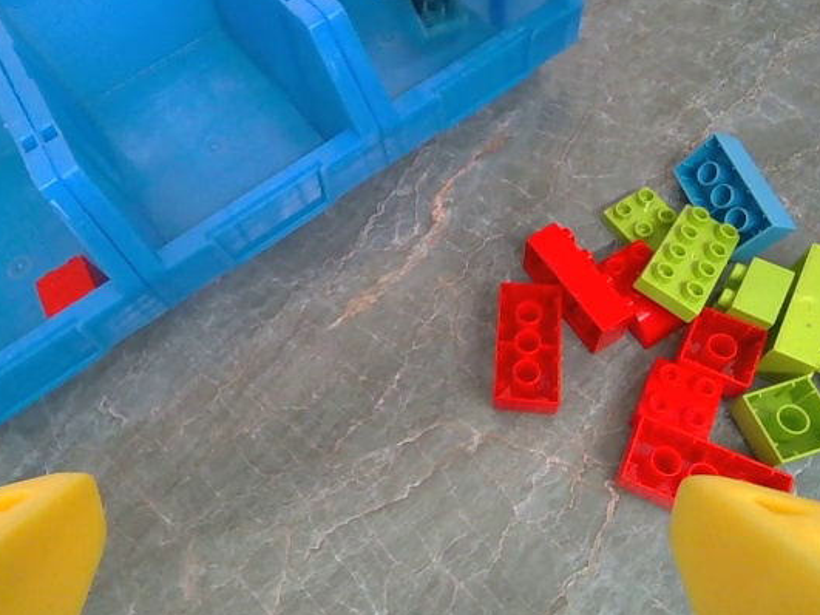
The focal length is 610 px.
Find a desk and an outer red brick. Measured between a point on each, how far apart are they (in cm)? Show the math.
Desk: at (325, 417), depth ≈ 32.6 cm
Outer red brick: at (527, 346), depth ≈ 30.9 cm
Difference in the image plane ≈ 11.2 cm
Depth difference = 32.6 - 30.9 = 1.7 cm
Total distance = √(difference in the image plane² + depth difference²) = √(11.2² + 1.7²) = 11.3 cm
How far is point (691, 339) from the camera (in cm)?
29.7
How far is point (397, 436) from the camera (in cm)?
31.5
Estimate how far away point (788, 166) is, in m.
0.353
